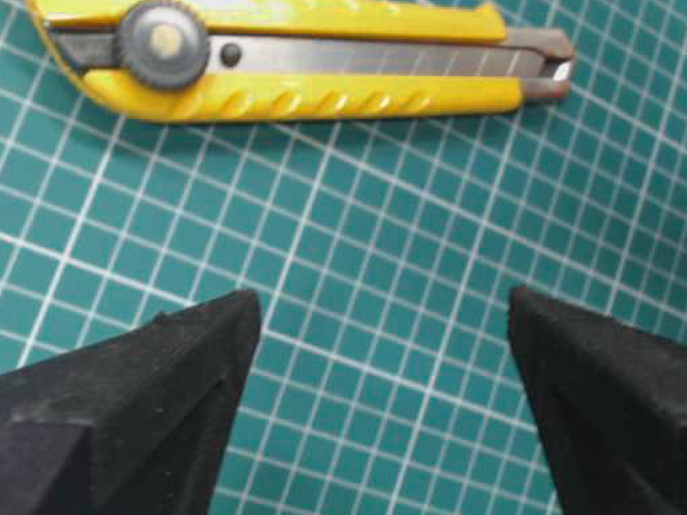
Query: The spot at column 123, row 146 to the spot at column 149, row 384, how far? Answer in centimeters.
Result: That's roughly 11 cm.
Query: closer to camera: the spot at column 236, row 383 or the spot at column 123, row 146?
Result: The spot at column 236, row 383 is closest.
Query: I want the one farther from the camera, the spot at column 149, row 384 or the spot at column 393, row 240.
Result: The spot at column 393, row 240 lies farther out.
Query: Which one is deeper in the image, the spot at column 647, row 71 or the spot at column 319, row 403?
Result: The spot at column 647, row 71, it's more distant.
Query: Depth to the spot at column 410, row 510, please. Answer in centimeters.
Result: 23 cm, roughly.
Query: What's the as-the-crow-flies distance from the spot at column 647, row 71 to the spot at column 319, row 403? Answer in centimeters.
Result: Best guess: 14 cm.
